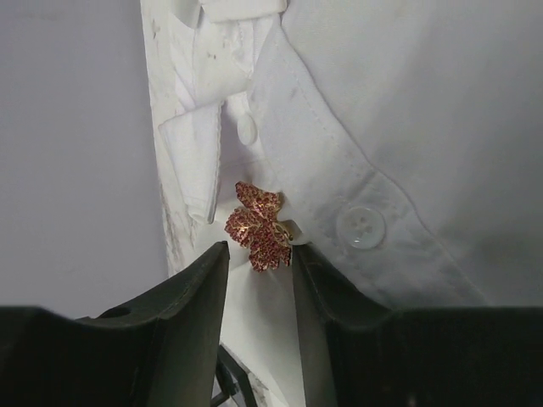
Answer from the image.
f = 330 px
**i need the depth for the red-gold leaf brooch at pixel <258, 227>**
15.2 cm

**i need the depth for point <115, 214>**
37.5 cm

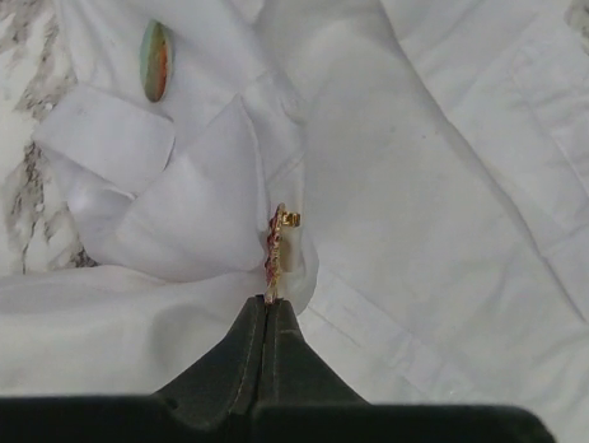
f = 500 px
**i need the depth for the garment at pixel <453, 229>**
33.9 cm

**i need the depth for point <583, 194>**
33.5 cm

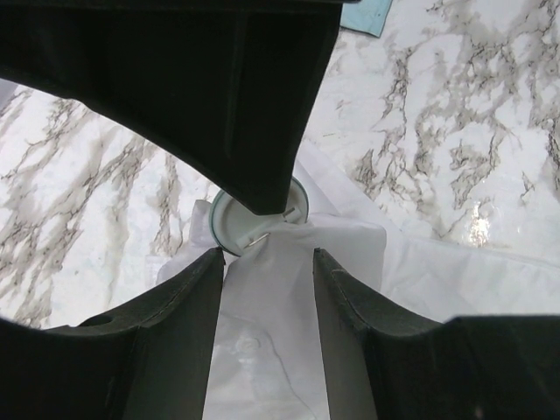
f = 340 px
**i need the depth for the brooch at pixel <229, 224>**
14.2 cm

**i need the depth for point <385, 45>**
40.1 cm

